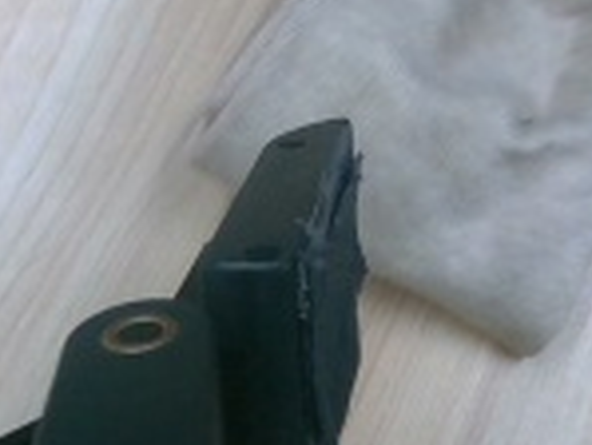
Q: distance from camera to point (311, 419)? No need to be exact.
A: 9cm
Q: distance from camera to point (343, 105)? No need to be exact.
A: 17cm
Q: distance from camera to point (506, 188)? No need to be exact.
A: 19cm
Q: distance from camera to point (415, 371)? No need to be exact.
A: 19cm
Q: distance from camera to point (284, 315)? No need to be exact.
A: 8cm
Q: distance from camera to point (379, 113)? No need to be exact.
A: 18cm
